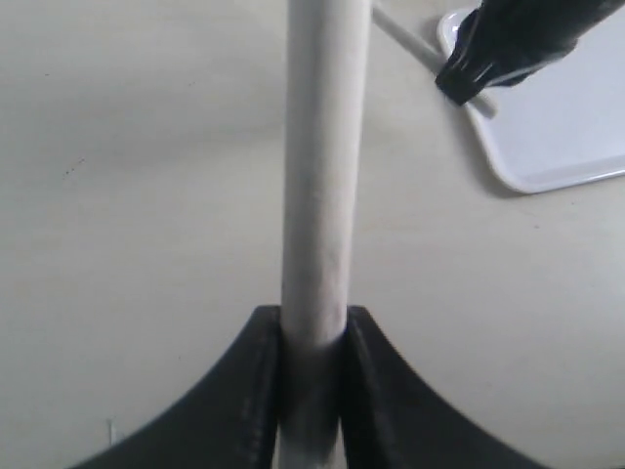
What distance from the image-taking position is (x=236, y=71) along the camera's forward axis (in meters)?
0.425

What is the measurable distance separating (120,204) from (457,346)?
27.9 cm

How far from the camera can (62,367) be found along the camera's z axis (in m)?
0.331

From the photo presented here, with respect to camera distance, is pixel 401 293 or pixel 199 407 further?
pixel 401 293

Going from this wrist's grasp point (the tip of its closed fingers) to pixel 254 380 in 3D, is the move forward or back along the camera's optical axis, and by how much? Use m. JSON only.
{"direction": "back", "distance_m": 0.038}

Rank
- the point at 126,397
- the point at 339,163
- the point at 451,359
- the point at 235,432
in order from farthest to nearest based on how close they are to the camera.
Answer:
the point at 451,359 > the point at 126,397 > the point at 339,163 > the point at 235,432

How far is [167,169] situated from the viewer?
387 mm

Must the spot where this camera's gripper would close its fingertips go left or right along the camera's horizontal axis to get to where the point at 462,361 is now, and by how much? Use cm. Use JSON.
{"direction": "right", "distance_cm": 11.1}

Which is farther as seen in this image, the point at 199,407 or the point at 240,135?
the point at 240,135

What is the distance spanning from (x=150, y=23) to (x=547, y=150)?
0.369m

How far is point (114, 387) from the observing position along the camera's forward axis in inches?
13.02

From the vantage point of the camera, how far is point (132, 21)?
1.412 ft

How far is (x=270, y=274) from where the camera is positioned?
36.8 centimetres

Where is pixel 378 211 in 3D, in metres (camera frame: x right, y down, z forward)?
(0.055, -0.001, 0.394)

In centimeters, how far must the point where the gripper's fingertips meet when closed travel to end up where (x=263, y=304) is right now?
25.4

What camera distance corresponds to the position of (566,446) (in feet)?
1.145

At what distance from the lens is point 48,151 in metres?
0.381

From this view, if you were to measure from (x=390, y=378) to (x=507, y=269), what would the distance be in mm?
338

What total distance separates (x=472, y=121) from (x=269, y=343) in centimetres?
38.2

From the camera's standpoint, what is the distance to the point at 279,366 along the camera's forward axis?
100 mm

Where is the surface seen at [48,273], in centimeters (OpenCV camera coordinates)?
(-19.0, 4.3, 35.1)

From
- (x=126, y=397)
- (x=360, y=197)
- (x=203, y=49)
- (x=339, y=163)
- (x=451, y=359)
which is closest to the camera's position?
(x=339, y=163)

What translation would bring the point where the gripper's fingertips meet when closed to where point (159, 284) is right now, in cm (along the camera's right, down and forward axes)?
(-11.3, 2.1, 23.7)

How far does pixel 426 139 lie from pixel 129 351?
11.47 inches

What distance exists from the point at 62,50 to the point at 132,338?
0.829 feet

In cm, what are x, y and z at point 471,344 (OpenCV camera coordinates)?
(12.1, 9.9, 36.6)
